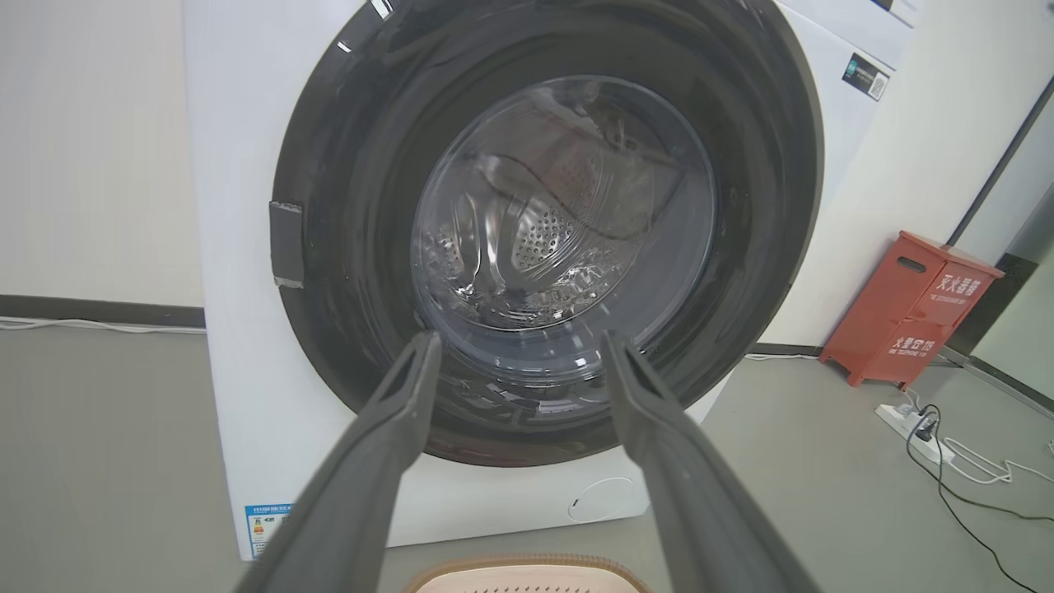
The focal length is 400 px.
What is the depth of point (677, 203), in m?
0.40
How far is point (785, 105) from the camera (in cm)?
32.1
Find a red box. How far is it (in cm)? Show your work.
Location: (910, 310)
Opposite edges: (858, 385), (953, 251)
Size in the image = √((953 − 858)² + (385 − 251)²) = 164 px
Actual size ≈ 43.8 cm
Depth = focal length × actual size ÷ size in the image = 400 × 43.8 ÷ 164 = 106.8 cm
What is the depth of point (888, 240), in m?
1.14
